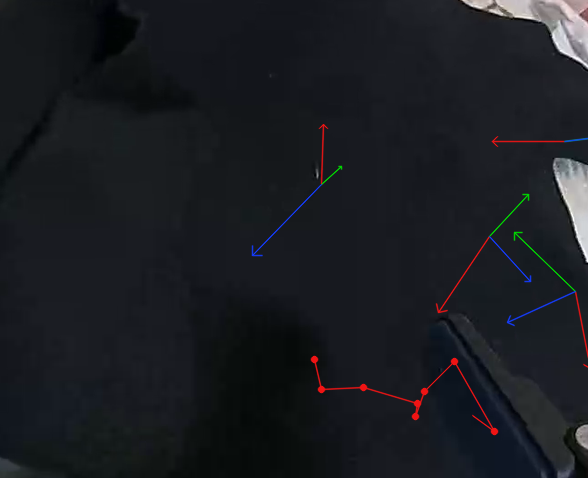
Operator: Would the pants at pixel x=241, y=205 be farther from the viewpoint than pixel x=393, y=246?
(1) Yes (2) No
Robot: (2) No
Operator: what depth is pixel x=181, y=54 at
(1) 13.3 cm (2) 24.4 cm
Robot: (1) 13.3 cm
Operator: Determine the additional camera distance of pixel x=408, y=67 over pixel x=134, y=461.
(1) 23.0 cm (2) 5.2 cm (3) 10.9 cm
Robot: (3) 10.9 cm
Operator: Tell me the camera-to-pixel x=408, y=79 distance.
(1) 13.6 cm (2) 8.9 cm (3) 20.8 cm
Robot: (3) 20.8 cm
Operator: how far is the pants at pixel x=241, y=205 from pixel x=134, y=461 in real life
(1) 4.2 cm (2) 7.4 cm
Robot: (2) 7.4 cm
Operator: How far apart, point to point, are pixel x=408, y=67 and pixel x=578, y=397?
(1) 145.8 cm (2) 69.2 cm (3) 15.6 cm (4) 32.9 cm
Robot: (3) 15.6 cm
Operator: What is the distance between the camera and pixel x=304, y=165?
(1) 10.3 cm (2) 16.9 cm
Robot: (2) 16.9 cm
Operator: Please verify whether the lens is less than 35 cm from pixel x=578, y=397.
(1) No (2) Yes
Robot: (2) Yes
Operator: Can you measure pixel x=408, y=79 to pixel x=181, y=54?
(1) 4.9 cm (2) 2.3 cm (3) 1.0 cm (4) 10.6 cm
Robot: (4) 10.6 cm
